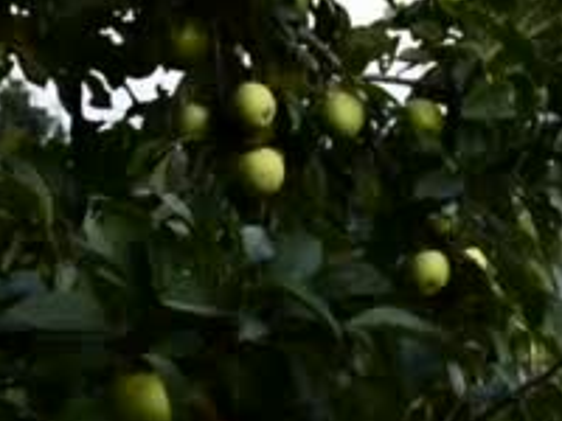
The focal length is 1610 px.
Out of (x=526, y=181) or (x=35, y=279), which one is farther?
(x=526, y=181)

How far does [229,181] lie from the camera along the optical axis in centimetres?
203

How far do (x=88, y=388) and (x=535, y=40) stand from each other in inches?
33.2

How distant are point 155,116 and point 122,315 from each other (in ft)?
2.50

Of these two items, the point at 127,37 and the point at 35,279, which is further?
the point at 127,37

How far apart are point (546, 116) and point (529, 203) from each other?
107mm

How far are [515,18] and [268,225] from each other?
0.42 metres

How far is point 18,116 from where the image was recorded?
255 centimetres

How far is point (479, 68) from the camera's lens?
6.52ft

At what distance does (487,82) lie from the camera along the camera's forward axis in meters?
1.94

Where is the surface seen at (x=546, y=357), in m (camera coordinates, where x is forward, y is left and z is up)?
(2.04, -0.34, -0.19)

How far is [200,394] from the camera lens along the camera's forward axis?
1380 millimetres

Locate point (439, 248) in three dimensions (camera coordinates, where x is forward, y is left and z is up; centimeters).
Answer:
(197, -20, -5)

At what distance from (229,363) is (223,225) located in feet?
0.46

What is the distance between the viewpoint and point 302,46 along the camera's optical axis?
211 cm

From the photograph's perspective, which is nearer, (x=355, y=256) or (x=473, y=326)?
(x=355, y=256)

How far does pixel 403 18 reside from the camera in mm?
2207

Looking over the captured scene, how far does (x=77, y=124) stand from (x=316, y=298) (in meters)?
0.91

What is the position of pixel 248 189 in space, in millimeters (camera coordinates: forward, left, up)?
(2010, 40, 26)

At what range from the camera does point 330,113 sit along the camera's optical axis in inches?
79.6

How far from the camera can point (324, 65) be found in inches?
84.2
